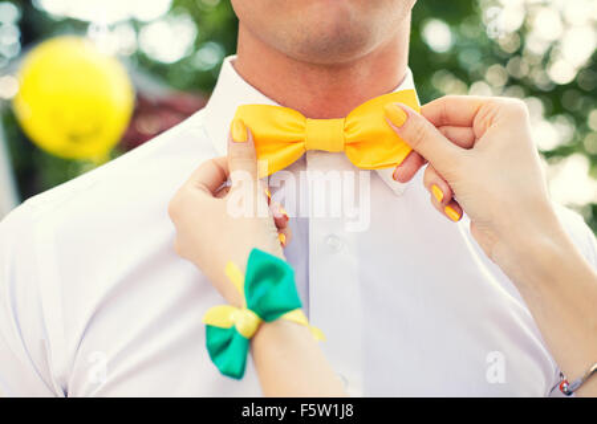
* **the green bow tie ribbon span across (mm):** 69
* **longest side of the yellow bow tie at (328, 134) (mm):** 118
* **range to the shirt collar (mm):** 670
